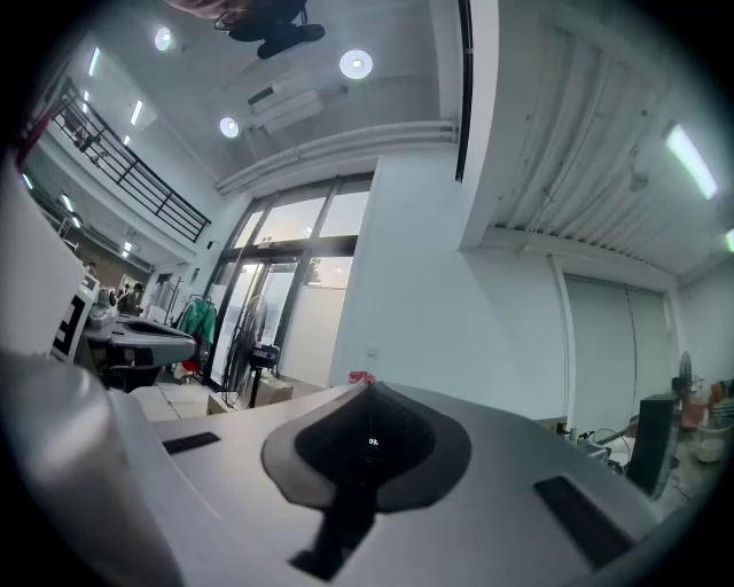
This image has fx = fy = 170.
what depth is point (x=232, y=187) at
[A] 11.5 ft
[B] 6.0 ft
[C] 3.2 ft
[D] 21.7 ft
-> [A] 11.5 ft
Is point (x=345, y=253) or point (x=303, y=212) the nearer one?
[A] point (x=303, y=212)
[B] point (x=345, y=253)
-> [B] point (x=345, y=253)
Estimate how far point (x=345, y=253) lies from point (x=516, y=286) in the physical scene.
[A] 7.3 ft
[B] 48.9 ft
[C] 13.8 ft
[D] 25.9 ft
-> [A] 7.3 ft
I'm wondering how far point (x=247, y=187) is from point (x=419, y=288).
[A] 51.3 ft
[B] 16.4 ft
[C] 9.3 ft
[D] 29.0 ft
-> [B] 16.4 ft
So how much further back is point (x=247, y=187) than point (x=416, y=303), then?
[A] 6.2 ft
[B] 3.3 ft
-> [A] 6.2 ft
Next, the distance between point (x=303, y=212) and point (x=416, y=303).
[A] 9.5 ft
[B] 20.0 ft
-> [A] 9.5 ft
